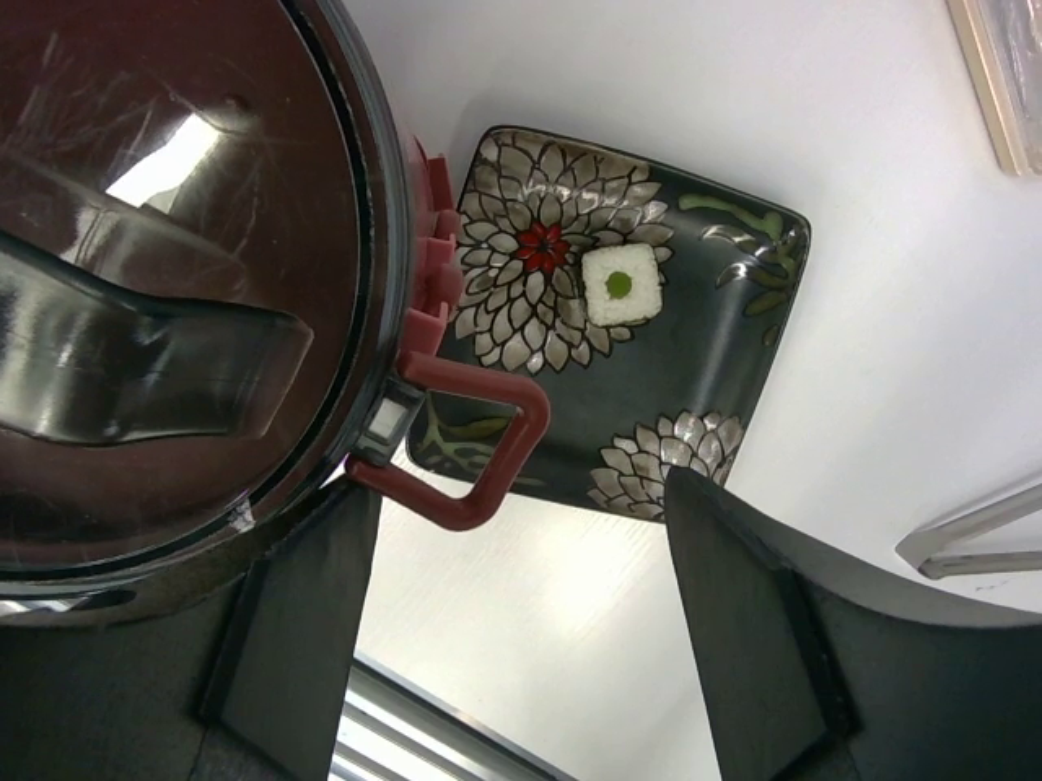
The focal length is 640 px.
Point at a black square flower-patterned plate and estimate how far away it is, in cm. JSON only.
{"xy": [656, 394], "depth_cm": 38.0}
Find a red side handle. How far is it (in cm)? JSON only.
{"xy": [420, 370], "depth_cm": 13.4}
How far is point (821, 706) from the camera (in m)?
0.072
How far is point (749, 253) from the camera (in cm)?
35.3
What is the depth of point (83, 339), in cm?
10.7
